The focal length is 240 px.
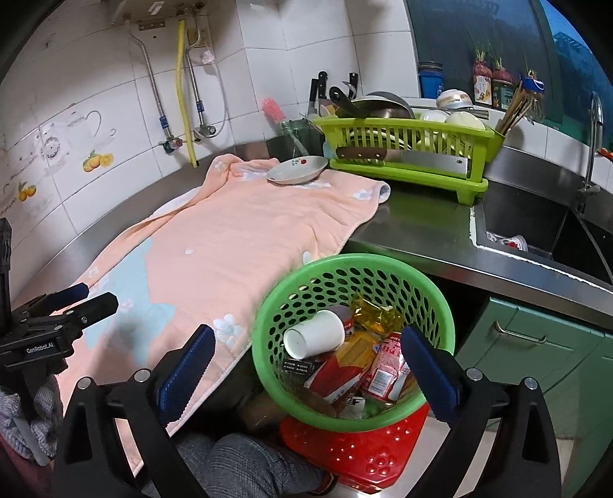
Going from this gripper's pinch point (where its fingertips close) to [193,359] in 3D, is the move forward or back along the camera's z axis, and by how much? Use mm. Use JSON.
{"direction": "back", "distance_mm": 44}

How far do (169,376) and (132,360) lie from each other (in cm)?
28.1

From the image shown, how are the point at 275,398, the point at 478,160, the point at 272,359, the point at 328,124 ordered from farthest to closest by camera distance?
the point at 328,124 > the point at 478,160 > the point at 272,359 > the point at 275,398

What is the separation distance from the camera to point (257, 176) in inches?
28.95

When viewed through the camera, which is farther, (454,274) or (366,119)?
(366,119)

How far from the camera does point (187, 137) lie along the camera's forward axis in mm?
627

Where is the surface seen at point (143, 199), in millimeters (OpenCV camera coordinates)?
(-482, -183, 566)

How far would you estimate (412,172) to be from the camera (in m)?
0.445

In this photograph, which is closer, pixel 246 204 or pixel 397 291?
pixel 397 291

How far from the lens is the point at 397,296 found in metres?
0.375

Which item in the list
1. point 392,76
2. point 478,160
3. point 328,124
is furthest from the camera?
point 392,76

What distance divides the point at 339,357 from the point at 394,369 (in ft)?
0.282

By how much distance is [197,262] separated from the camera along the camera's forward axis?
1.321ft

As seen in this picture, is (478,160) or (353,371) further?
(478,160)

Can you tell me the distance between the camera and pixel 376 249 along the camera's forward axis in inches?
14.74

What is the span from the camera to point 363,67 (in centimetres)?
57.9

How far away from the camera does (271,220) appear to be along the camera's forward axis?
0.469m

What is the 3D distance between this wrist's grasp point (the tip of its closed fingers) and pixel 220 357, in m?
0.200

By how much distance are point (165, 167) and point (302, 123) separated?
1.540ft

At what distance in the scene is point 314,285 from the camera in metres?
0.395

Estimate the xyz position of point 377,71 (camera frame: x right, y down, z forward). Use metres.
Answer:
(0.238, -0.625, 0.564)

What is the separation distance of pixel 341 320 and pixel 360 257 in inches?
4.45

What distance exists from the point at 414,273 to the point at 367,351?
14.1cm

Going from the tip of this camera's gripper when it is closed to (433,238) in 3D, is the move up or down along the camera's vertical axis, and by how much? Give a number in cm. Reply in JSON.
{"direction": "up", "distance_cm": 7.4}

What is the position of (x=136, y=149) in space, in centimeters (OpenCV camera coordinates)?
(-50.1, -33.0, 51.1)

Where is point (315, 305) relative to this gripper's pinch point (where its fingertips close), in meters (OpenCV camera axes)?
(0.018, 0.044, 0.289)

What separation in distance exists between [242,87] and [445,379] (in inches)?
34.67
